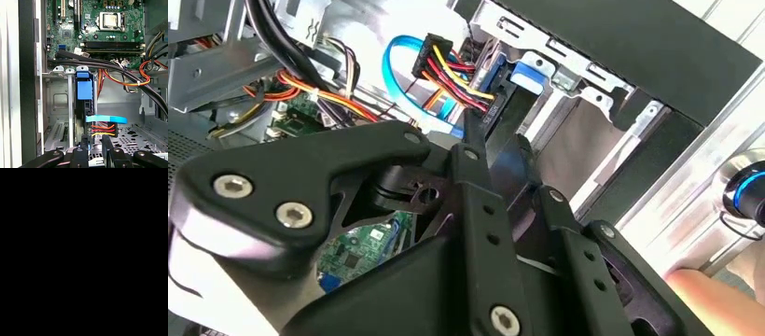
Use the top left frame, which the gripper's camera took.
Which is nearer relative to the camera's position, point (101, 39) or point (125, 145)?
point (125, 145)

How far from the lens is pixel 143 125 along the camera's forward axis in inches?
14.32

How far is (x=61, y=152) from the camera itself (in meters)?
0.103

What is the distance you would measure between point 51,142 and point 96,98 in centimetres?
10.4

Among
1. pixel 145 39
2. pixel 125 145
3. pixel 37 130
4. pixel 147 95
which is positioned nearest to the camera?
pixel 37 130

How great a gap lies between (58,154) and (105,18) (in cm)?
32.9

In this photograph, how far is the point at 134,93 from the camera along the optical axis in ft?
1.210

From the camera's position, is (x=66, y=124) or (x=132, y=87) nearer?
(x=66, y=124)

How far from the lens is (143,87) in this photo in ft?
0.892

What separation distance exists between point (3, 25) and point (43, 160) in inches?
14.35

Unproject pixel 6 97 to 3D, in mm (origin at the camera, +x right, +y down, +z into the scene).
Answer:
(-195, 33, 348)

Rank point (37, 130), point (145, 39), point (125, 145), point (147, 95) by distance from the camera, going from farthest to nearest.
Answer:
point (145, 39) > point (147, 95) > point (125, 145) > point (37, 130)

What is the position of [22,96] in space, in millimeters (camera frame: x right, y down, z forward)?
(-79, 16, 178)

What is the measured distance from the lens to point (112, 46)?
1.120 ft

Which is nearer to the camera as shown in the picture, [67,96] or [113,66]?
[113,66]

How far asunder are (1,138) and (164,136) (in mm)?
380

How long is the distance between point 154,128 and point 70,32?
1.002 feet

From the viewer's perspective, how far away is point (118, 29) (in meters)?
0.345

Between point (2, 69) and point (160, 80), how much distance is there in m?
0.371

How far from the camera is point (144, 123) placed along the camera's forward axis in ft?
1.205

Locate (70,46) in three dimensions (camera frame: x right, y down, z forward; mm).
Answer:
(-34, -93, 341)

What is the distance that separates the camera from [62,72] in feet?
0.697

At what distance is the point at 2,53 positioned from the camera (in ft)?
1.136
